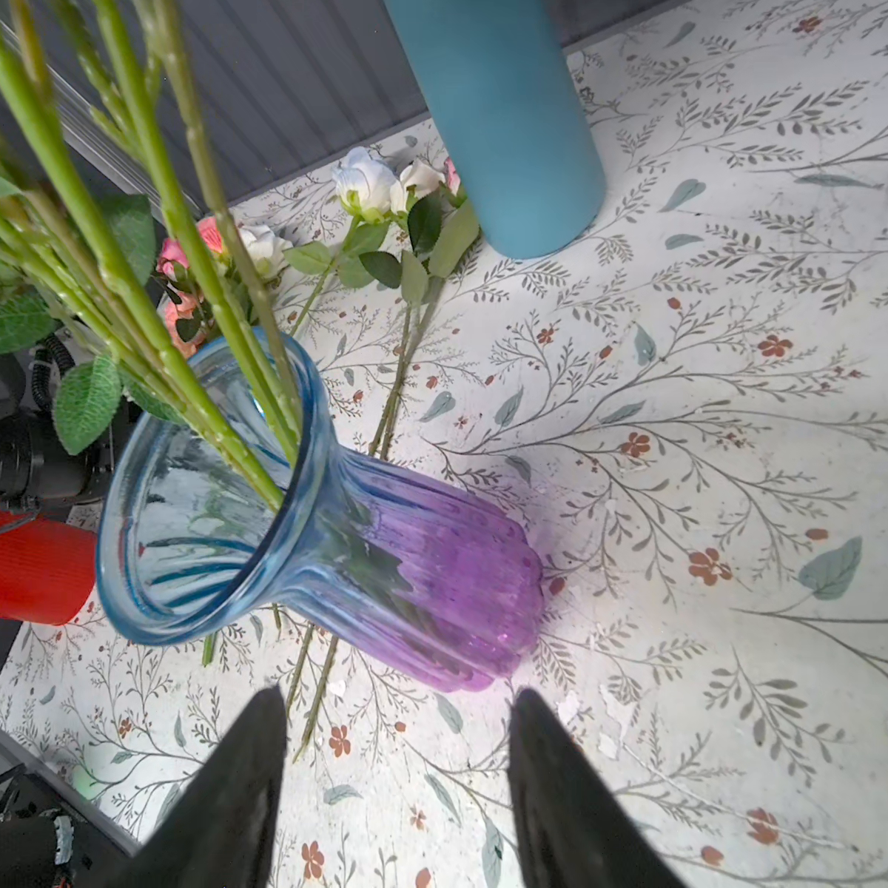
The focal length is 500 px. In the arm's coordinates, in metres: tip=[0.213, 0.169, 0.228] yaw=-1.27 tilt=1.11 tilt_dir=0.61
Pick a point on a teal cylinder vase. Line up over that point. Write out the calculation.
Teal cylinder vase: pixel (484, 47)
Spot straight below the gripper: (620, 742)
Offset right in the image ≈ 0.033 m (measured parallel to the ground, though from here the point appears left of the landing spot)
Offset up in the image ≈ 0.314 m
Image right, in the arm's axes = (cos(yaw), sin(yaw)) = (cos(-1.27), sin(-1.27)) = (0.296, -0.955)
Image up, in the arm's axes = (-sin(yaw), cos(yaw)) = (0.955, 0.296)
Move = offset right * image right + offset up * image up = 0.033 * (0.296, -0.955) + 0.314 * (0.955, 0.296) = (0.310, 0.061) m
New position = tip + move = (0.213, 0.169) + (0.310, 0.061) = (0.523, 0.230) m
Distance to move = sqrt(0.310^2 + 0.061^2) = 0.316 m
Lined up before moving (within 0.02 m)? 0.316 >= 0.02, so no
